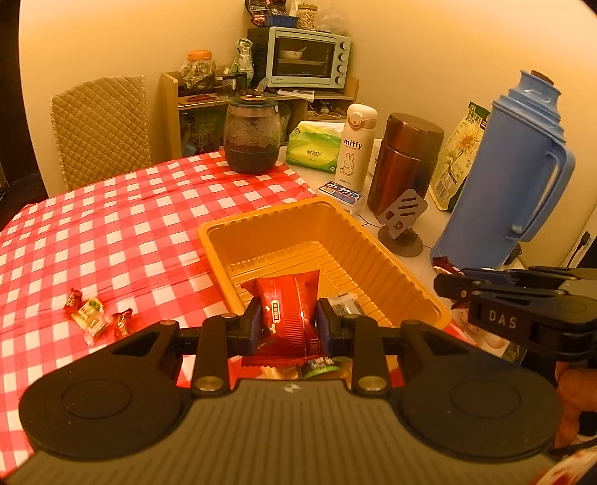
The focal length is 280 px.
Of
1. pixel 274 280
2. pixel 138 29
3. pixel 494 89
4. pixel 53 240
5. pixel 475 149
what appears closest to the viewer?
pixel 274 280

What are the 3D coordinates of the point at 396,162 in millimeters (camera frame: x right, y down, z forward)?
(189, -130, 458)

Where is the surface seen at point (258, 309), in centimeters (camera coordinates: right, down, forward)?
(-1.5, 3.5, 12.9)

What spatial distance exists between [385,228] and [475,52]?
0.81 m

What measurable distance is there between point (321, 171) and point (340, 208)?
267mm

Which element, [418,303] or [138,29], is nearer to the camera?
[418,303]

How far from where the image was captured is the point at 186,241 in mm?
423

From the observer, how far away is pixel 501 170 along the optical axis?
0.28m

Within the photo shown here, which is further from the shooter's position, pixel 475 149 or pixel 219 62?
pixel 219 62

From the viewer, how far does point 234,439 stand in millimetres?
42

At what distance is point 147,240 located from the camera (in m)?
0.42

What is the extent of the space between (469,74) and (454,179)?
21.80 inches

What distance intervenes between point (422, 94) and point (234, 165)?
2.844ft

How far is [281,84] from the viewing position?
1.14 m

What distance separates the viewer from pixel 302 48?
1.10m

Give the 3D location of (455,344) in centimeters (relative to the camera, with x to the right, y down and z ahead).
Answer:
(5.3, 3.5, 7.3)

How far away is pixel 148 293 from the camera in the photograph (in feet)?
1.10

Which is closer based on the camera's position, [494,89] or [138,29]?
[494,89]

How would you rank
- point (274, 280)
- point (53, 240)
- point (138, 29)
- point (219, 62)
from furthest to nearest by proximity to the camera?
point (219, 62) > point (138, 29) > point (53, 240) > point (274, 280)

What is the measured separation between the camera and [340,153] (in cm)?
56.5

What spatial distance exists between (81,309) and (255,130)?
1.499 ft

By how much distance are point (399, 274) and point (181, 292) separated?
28.3 cm

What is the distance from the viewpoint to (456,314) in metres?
0.35
